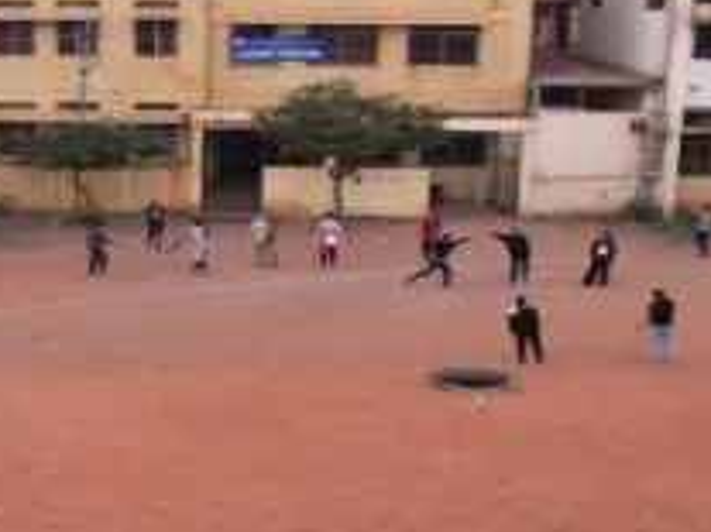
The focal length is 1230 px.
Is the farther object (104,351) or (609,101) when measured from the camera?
(609,101)

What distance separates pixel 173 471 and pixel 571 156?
22344mm

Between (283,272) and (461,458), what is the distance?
39.7ft

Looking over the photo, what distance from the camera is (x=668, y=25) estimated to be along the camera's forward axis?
33.2 m

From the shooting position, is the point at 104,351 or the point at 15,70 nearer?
the point at 104,351

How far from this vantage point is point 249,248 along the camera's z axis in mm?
27917

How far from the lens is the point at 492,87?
33.5m

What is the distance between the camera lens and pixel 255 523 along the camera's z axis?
11.4 meters

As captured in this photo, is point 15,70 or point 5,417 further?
point 15,70

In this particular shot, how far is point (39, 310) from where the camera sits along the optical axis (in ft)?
68.7

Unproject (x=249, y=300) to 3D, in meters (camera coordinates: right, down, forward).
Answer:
(-1.98, 0.61, 22.32)

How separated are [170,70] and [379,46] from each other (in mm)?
5600

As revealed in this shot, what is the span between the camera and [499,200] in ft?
114

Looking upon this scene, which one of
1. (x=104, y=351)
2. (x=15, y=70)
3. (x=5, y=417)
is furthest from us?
(x=15, y=70)

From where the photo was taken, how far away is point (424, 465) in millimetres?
13338

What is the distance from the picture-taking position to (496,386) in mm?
16604

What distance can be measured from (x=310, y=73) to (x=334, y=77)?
0.64 metres

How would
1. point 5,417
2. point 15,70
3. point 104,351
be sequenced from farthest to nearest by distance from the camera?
point 15,70, point 104,351, point 5,417

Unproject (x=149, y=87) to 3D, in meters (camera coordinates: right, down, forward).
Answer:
(-5.52, -4.77, 32.27)

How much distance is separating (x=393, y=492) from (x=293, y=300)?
404 inches

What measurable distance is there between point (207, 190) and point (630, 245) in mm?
11806

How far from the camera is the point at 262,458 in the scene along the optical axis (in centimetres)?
1331

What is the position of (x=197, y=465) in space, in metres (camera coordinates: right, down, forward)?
(-1.69, 2.10, 12.98)
